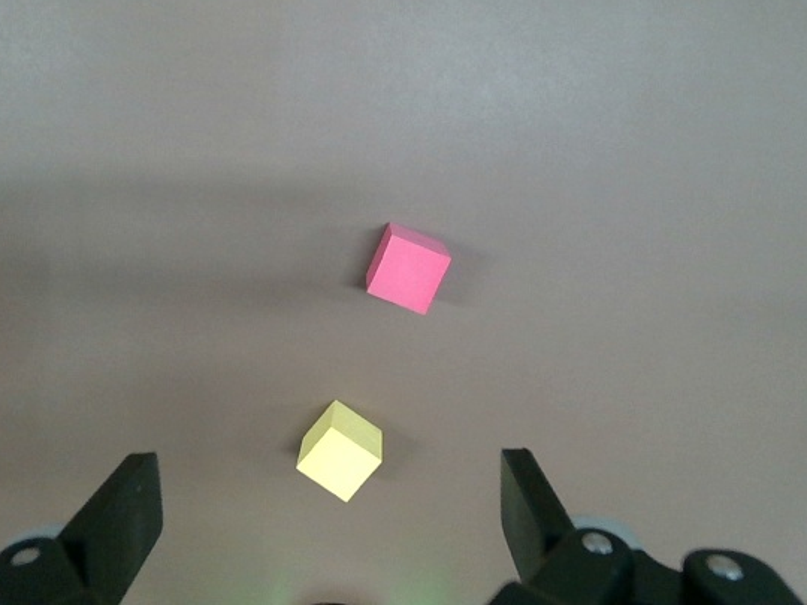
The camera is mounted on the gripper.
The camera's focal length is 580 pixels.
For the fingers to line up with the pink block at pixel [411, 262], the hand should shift 5.2 centimeters to the right.
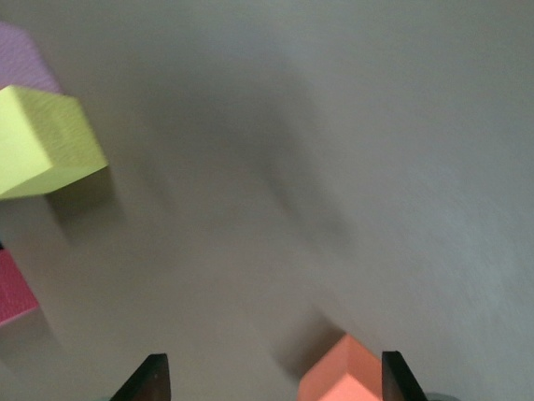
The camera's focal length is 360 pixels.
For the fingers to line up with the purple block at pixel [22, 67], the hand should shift 19.4 centimeters to the left.
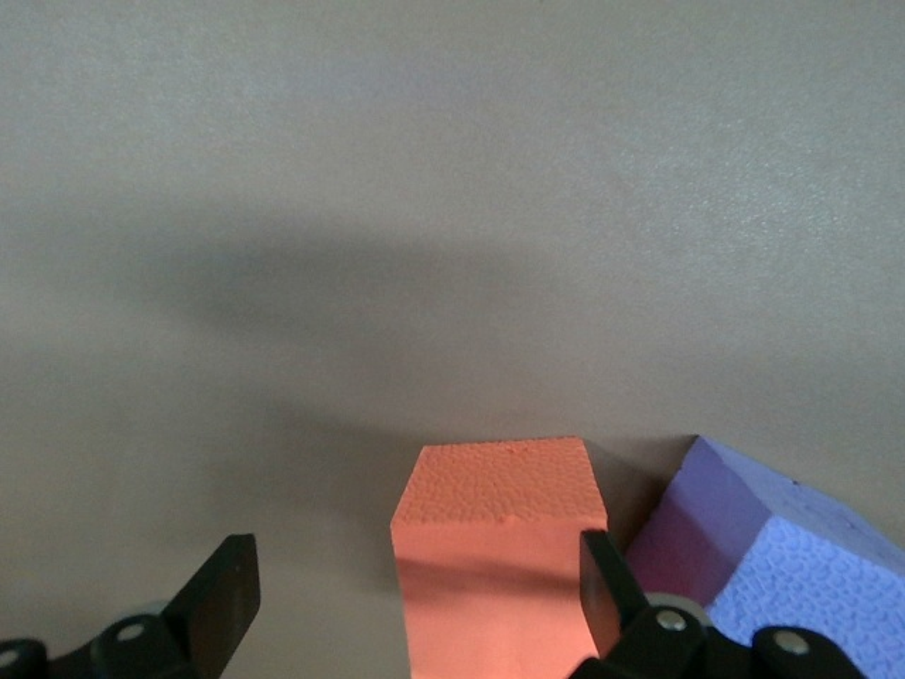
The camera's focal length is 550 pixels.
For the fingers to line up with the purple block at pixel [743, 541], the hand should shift 8.8 centimeters to the right.
